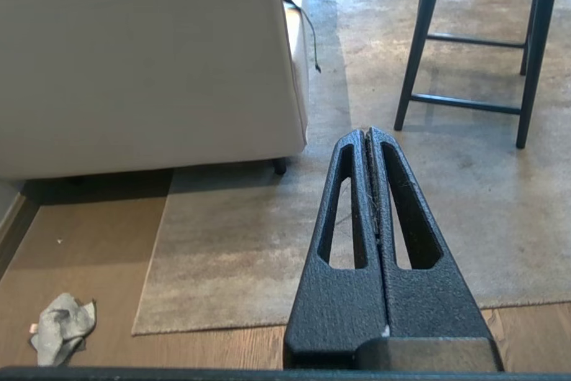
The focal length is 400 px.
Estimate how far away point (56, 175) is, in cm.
107.7
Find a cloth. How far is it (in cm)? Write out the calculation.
Position in the image: (62, 327)
Endpoints: (40, 313), (82, 345)
Size in the image = √((82 - 40)² + (345 - 313)²) = 53 px
True size ≈ 11.9 cm
Depth = focal length × true size / size in the image = 400 × 11.9 / 53 = 89.8 cm
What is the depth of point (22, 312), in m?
0.996
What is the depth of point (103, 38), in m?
0.774
